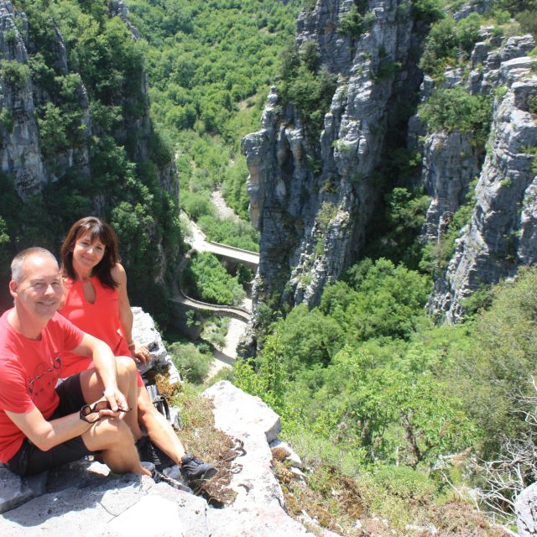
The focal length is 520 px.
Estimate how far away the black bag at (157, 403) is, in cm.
504.5
